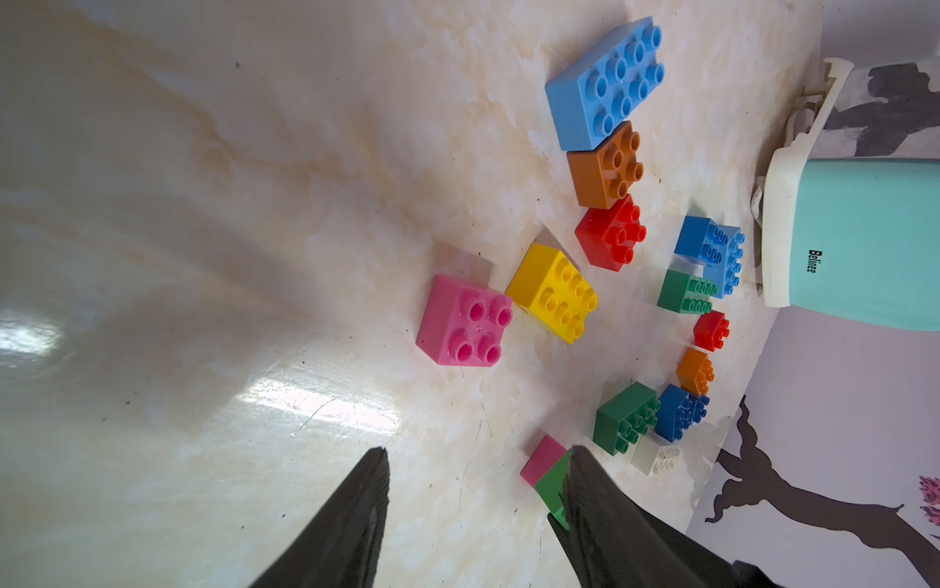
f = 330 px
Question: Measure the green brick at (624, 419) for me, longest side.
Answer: around 6.8cm

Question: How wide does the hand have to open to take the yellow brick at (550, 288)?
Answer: around 3.0cm

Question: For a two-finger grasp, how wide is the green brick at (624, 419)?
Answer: around 3.8cm

